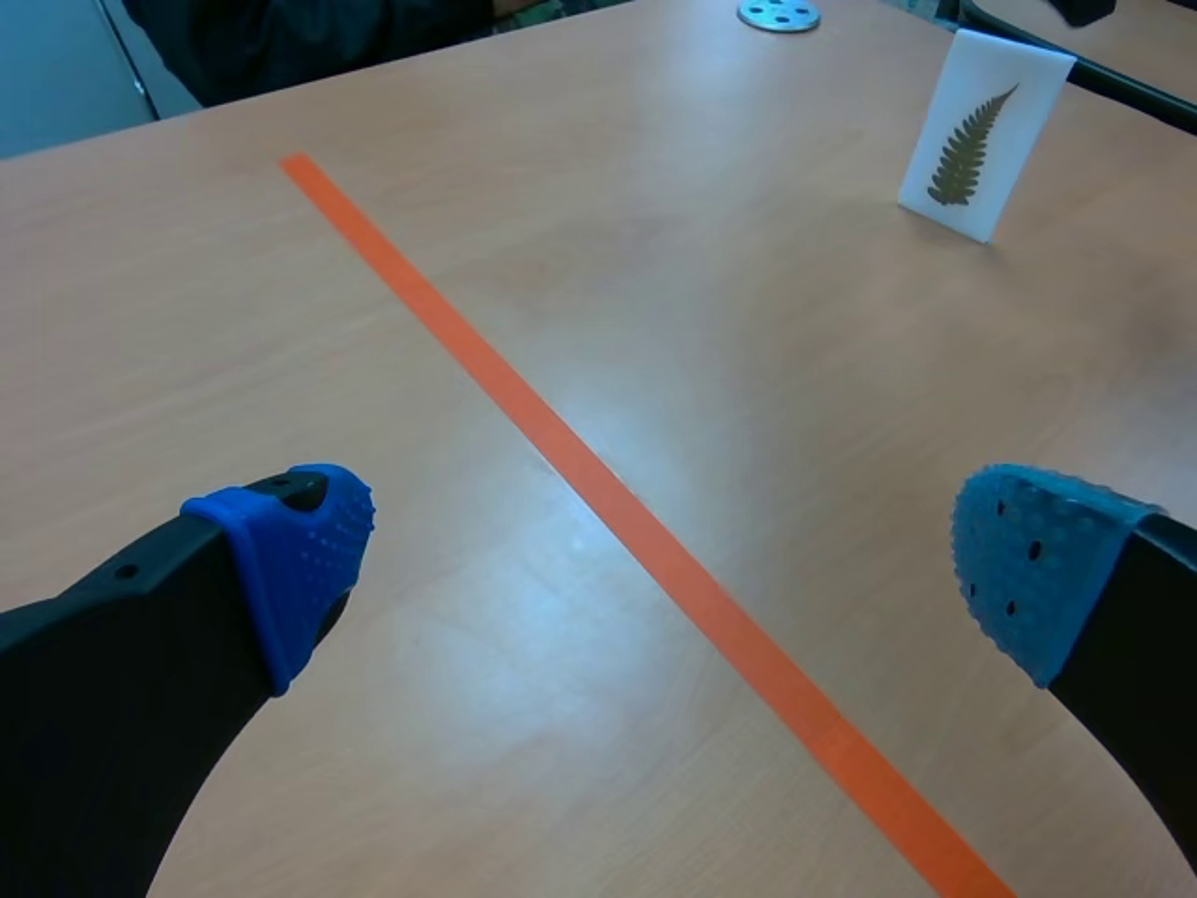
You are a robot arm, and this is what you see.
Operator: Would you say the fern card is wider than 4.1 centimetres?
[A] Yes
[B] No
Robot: A
